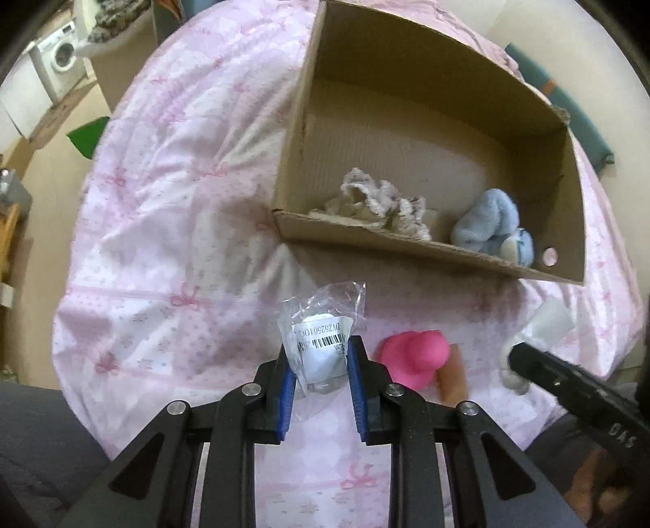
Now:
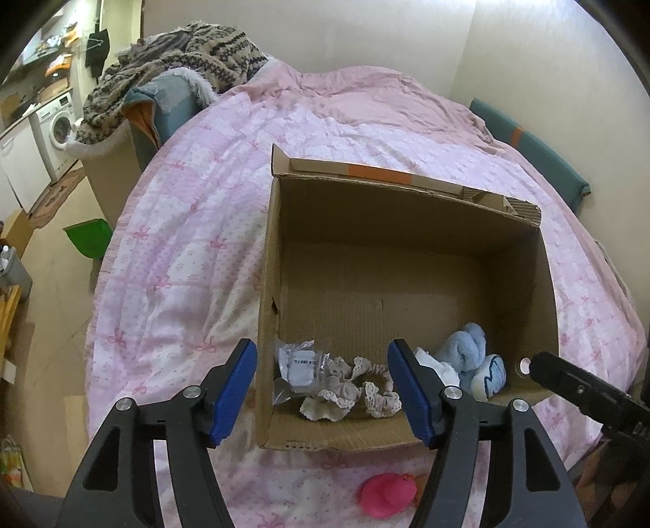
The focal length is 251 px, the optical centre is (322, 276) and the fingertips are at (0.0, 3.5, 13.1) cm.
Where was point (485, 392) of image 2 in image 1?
[517, 256]
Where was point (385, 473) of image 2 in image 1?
[409, 331]
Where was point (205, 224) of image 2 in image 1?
[228, 74]
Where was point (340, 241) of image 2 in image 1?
[372, 86]
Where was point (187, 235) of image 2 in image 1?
[208, 83]
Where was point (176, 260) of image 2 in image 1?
[194, 101]
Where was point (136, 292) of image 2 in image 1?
[147, 129]
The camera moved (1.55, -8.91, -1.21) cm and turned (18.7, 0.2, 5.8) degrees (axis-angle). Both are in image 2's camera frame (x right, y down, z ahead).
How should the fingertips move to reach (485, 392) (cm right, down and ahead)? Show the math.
In image 1: (517, 256)
Lens distortion: too large to triangulate
Depth by eye ≈ 18.2 cm
Right of the camera ≈ 15.5 cm
Down from the camera ≈ 11.1 cm
From the fingertips = (right, down, depth) − fingertips = (15.5, 11.1, 18.2) − (0.0, 3.5, 13.1) = (15.5, 7.6, 5.1) cm
Would closing now pinch that exact spot? no
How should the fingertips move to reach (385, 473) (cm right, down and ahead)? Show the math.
In image 1: (409, 331)
Lens distortion: too large to triangulate
Depth by eye ≈ 16.9 cm
Right of the camera ≈ 5.8 cm
Down from the camera ≈ 17.8 cm
From the fingertips = (right, down, depth) − fingertips = (5.8, 17.8, 16.9) − (0.0, 3.5, 13.1) = (5.8, 14.3, 3.8) cm
Would closing now pinch that exact spot? no
